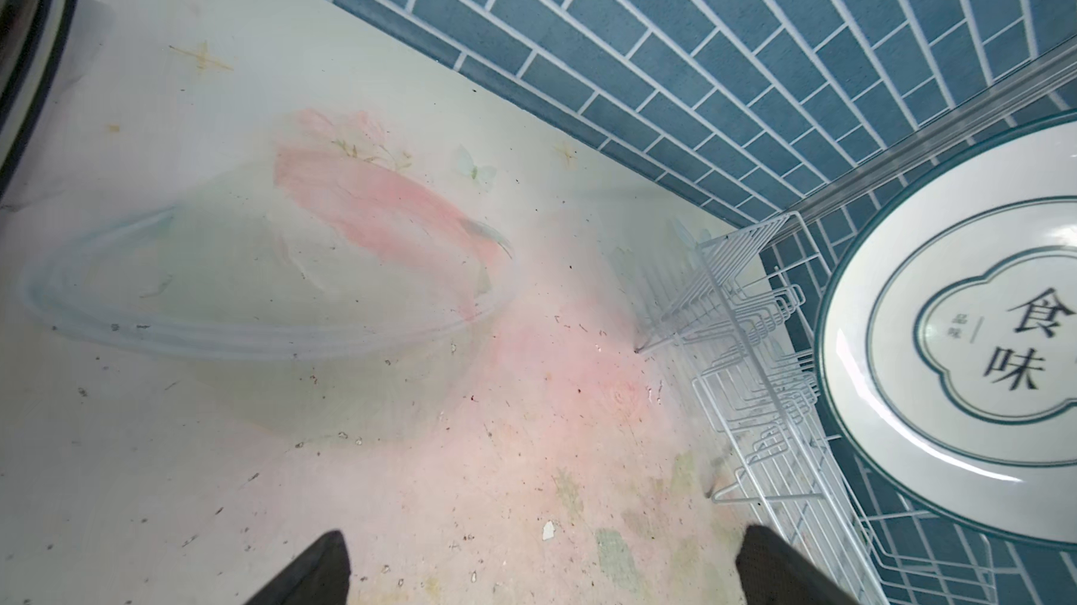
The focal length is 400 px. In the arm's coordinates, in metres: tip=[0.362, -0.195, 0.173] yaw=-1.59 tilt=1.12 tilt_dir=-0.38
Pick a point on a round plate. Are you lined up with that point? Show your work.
Round plate: at (974, 323)
Spot straight below the gripper: (347, 561)
Gap right in the image ≈ 0.263 m
Gap up in the image ≈ 0.111 m
Image right, in the arm's axes = (cos(yaw), sin(yaw)) = (cos(-1.59), sin(-1.59)) = (-0.019, -1.000)
Image up, in the arm's axes = (-sin(yaw), cos(yaw)) = (1.000, -0.019)
Move = gap right · image right + gap up · image up = 0.263 · (-0.019, -1.000) + 0.111 · (1.000, -0.019) = (0.106, -0.265) m
Goal = tip + move = (0.362, -0.195) + (0.106, -0.265) = (0.468, -0.460) m
Distance to move = √(0.106² + (-0.265)²) = 0.285 m
Lined up (within 0.02 m)? 0.285 ≥ 0.02, so no
